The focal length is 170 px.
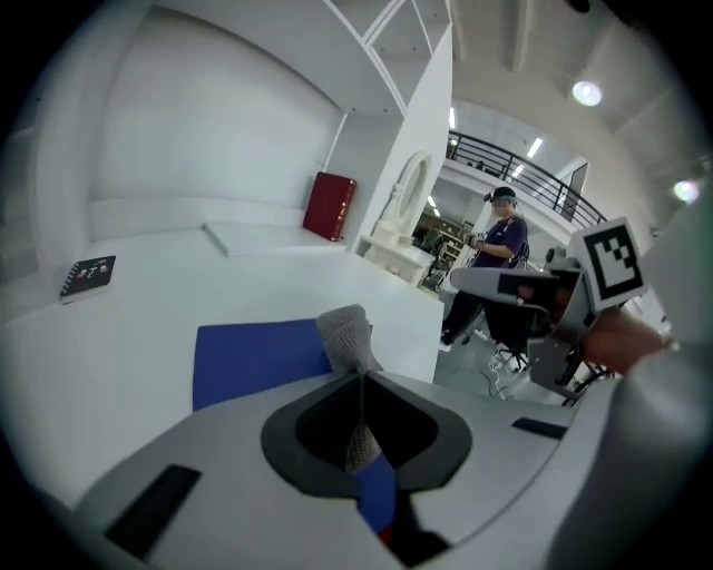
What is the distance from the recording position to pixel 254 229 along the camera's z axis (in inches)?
16.25

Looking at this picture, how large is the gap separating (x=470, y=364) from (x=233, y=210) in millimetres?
2249

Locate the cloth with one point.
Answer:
(343, 333)

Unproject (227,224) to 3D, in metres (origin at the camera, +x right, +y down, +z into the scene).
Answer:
(-0.353, -0.169, 0.377)

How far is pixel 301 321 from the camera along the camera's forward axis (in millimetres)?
205

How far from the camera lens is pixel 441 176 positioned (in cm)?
308.1

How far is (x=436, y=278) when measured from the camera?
356.8 centimetres

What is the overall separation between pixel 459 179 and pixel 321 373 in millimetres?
4264

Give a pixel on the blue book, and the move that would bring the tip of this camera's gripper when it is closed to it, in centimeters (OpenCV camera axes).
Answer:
[253, 355], offset (-10.6, 1.2, 2.8)

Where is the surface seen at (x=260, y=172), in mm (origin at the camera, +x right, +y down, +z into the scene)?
(-296, -347, 411)

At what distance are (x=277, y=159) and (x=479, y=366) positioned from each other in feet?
7.86

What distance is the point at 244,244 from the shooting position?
31.3 cm

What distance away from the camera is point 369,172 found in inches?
19.87

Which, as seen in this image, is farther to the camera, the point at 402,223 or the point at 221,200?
the point at 402,223

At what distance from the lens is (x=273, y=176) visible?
45.4 cm

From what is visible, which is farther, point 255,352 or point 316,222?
point 316,222

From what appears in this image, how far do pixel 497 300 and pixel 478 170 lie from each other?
420.2 centimetres

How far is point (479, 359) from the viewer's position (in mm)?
1713

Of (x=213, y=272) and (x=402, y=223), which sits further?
(x=402, y=223)
